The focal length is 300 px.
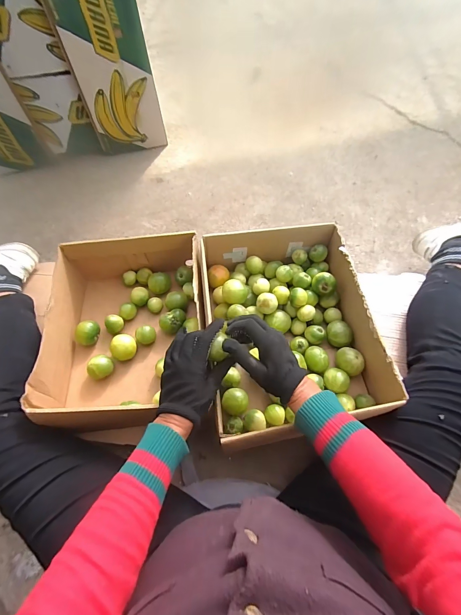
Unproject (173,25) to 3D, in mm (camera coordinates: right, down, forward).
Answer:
(-330, -1641, 1756)

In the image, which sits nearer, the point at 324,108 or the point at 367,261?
the point at 367,261

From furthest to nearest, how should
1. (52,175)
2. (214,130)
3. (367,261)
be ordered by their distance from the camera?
(214,130)
(52,175)
(367,261)

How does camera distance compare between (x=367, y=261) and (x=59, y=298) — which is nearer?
(x=59, y=298)

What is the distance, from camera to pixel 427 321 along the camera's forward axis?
538mm

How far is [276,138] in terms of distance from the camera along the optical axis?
3.645ft

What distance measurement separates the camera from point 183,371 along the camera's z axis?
398 millimetres

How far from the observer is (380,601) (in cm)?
26.1

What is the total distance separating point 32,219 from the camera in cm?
90.6

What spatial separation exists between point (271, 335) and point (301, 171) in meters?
0.773

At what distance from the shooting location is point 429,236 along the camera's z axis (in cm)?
70.6

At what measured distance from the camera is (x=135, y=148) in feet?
3.387

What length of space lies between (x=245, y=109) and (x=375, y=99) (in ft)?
1.715

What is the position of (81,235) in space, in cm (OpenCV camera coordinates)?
(-42.4, -20.5, 85.7)

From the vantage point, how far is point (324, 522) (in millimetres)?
375

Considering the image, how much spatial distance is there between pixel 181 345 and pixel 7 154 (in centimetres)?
95.9

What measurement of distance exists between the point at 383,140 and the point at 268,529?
1.237 m

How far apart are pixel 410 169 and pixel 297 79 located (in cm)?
72.4

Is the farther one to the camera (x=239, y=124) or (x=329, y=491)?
(x=239, y=124)

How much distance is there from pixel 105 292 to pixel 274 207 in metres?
0.544

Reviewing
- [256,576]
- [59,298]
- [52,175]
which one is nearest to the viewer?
[256,576]

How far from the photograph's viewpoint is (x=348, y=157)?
1.021 m

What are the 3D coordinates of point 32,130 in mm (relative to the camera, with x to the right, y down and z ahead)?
(-586, -524, 894)
